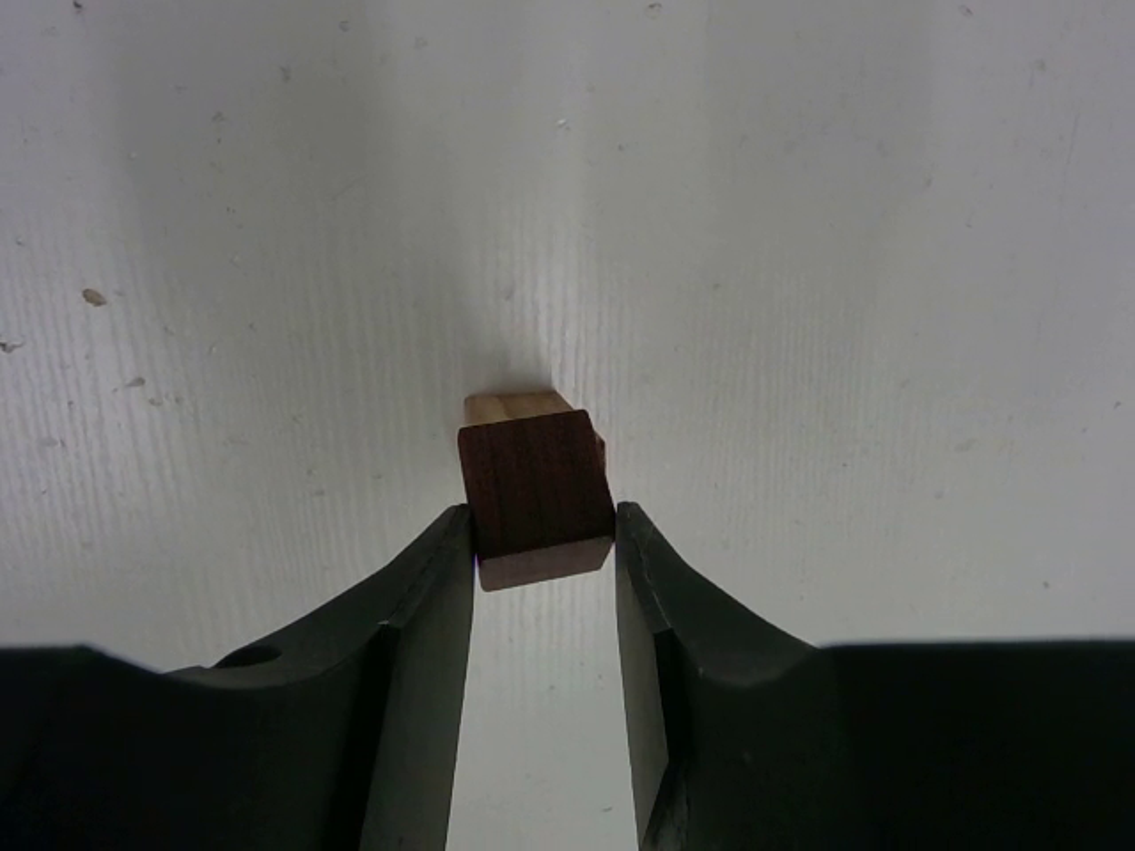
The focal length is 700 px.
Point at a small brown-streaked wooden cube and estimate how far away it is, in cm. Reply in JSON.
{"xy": [538, 491], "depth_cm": 14.5}
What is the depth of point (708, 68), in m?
0.20
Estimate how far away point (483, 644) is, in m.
0.23
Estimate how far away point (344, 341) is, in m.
0.20
